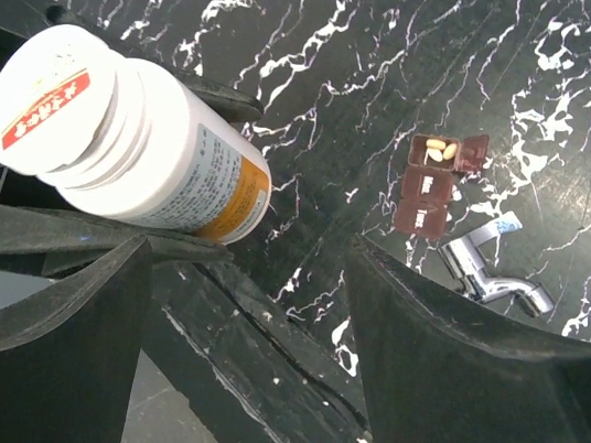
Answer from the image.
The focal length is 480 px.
From the camera's point of view, which way should the gripper move to reach the lid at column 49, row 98, left or right?
left
Shifting the gripper to the camera's left: is that moving closer to the lid?
yes
